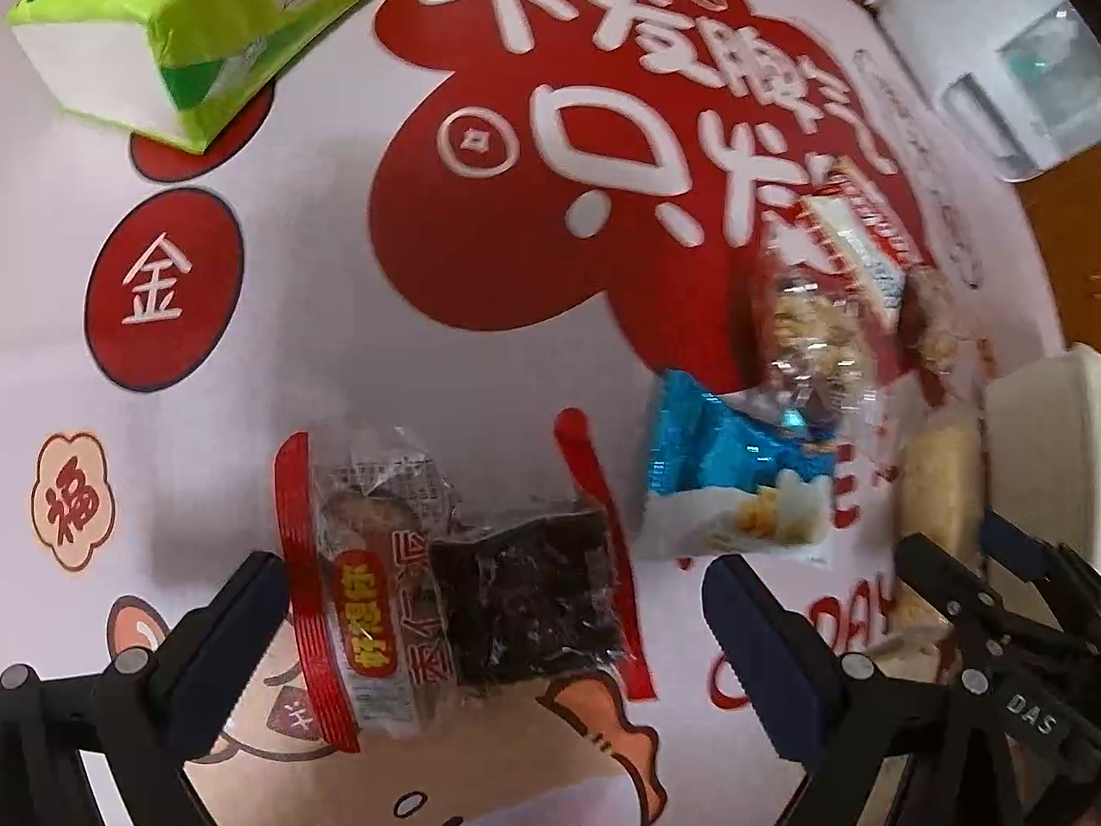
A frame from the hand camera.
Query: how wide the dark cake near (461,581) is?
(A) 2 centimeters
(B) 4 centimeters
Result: B
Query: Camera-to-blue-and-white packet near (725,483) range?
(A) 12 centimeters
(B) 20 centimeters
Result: A
